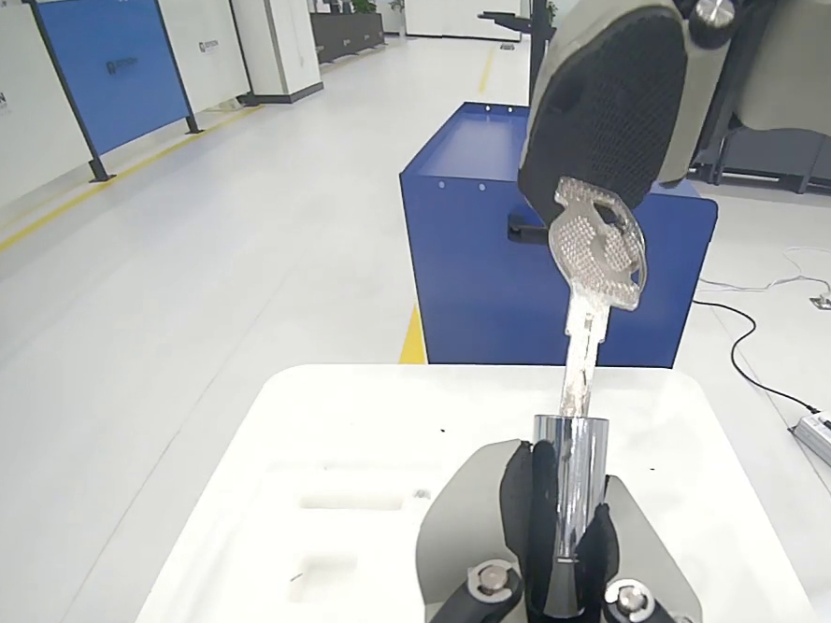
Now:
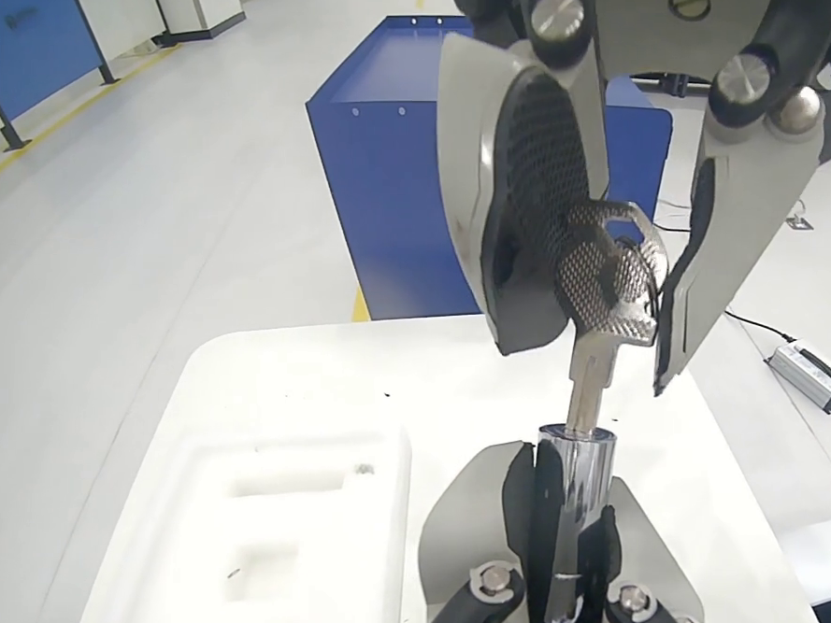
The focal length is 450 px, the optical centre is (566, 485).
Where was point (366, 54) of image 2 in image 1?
[448, 135]
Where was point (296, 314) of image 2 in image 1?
[347, 355]
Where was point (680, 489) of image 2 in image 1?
[713, 538]
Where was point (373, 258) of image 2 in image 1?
[439, 309]
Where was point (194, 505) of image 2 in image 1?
[264, 513]
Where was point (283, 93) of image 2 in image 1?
[354, 159]
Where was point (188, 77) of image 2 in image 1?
[267, 136]
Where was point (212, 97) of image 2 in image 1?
[288, 156]
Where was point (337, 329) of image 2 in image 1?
[399, 369]
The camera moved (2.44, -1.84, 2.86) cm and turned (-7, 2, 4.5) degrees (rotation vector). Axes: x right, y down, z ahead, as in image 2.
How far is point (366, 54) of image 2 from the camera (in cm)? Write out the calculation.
Match in image 1: (448, 135)
Lens distortion: too large to triangulate
Estimated depth ≈ 63.1 cm
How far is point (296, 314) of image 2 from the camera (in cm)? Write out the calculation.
Match in image 1: (347, 355)
Lens distortion: small
With the camera's turn undone = (347, 355) rotated by (7, -2, -4.5) degrees = (305, 310)
Parallax in x = 305 - 296 = 9 px, too small to triangulate
Estimated depth ≈ 152.2 cm
